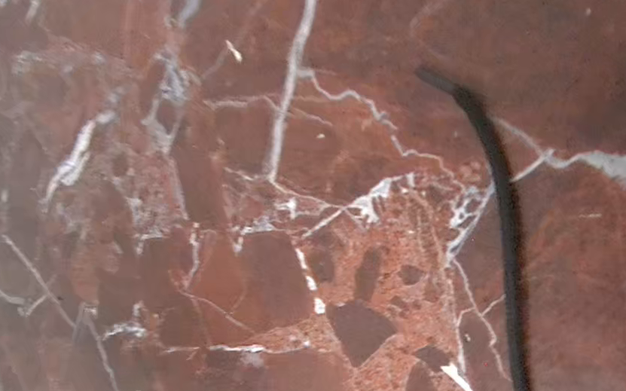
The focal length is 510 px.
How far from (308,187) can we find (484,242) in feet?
0.254

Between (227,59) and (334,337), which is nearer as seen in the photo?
(334,337)

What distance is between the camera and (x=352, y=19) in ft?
0.642

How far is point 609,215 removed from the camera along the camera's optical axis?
13.3cm

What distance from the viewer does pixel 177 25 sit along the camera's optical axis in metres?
0.272

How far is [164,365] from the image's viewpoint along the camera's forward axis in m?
0.284

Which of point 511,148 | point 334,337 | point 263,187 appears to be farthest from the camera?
point 263,187

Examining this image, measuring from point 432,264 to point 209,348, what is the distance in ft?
0.451

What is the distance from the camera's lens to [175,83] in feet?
0.894

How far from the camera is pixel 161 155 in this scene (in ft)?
0.928

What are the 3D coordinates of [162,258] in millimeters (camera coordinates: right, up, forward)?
(-82, -35, 283)

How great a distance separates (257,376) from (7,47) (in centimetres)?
33.8

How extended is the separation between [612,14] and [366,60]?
0.261ft

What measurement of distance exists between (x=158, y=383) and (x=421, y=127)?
0.689ft

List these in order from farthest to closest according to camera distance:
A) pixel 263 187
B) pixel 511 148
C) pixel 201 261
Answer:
pixel 201 261 → pixel 263 187 → pixel 511 148

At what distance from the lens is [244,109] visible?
237 millimetres

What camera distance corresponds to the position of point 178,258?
0.273m

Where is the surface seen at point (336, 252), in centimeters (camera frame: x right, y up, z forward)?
(0.9, -2.2, 19.8)

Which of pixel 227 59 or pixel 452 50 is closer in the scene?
pixel 452 50

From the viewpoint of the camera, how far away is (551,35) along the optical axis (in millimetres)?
147

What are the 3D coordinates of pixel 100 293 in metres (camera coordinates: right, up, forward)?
(-0.138, -0.062, 0.335)

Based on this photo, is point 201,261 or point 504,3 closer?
point 504,3

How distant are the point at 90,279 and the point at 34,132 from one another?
0.121 m
